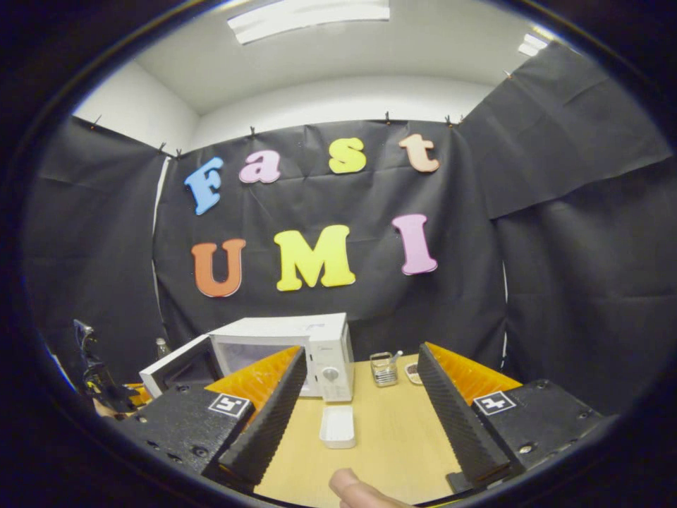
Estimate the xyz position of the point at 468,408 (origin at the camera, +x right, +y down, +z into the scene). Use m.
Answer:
(0.052, 0.072, 0.058)

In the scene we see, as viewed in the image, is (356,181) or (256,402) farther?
(356,181)

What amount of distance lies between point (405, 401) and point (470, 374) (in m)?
0.556

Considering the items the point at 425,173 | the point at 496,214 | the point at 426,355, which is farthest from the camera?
the point at 425,173

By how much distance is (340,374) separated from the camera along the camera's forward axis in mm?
511

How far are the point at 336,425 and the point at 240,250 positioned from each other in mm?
921

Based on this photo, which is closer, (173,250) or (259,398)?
(259,398)

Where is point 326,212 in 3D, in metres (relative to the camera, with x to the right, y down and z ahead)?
(-0.056, -0.225, 1.048)

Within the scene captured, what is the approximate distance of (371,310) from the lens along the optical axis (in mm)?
950

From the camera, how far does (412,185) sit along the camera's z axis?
40.27 inches

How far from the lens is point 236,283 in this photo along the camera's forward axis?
98.8 centimetres

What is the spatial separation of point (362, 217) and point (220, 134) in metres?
1.415

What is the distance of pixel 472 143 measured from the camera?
3.170 feet

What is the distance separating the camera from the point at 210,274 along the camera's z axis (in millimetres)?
965

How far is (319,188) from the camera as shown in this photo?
1.063 m

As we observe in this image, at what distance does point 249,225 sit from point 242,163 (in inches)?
16.51

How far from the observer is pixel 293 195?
1067 millimetres

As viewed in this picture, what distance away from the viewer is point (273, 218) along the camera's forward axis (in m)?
1.056

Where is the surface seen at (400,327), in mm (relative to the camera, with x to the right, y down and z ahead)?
(276, 370, 929)

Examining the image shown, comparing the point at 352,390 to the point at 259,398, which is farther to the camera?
the point at 352,390

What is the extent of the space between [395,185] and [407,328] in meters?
0.764

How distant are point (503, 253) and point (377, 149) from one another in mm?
888

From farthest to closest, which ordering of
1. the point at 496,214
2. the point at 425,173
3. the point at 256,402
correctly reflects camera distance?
the point at 425,173
the point at 496,214
the point at 256,402
